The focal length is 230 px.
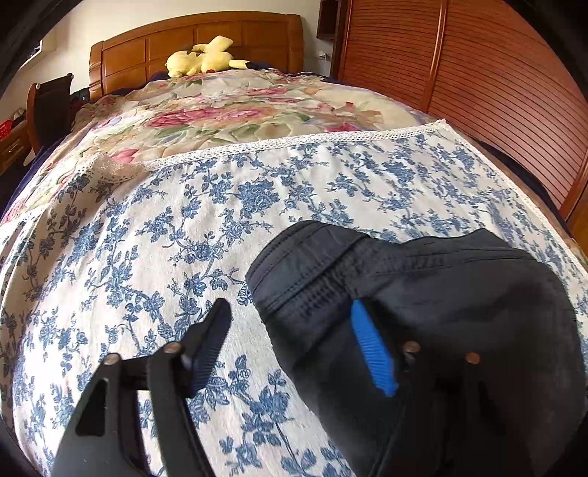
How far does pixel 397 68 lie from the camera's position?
0.717 meters

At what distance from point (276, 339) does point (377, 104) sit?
0.677 metres

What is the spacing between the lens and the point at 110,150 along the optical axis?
361mm

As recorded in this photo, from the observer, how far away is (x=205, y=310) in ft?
0.504

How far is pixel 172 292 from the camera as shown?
0.524 ft

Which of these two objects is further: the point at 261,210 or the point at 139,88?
the point at 139,88

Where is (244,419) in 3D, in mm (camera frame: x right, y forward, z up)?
(-28, 103, -106)

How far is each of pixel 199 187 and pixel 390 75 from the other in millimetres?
1062

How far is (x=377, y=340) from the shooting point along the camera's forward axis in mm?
79

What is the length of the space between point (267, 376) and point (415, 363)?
0.095 meters

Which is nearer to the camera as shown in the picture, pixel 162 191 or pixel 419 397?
pixel 419 397

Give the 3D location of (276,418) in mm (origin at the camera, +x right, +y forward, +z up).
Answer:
(-9, 105, -105)

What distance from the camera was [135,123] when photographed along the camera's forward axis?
49.8 cm

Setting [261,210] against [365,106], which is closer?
[261,210]

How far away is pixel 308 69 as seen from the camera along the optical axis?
131.7cm

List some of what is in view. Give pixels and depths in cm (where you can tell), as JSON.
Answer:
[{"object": "slatted wooden wardrobe", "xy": [478, 73]}, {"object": "yellow plush toy", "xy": [202, 59], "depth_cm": 85.4}, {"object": "rose-patterned quilt", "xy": [239, 114], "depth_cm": 50.1}, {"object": "wooden headboard", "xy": [191, 40]}]

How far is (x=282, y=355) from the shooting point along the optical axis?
4.78 inches

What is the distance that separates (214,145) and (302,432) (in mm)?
398
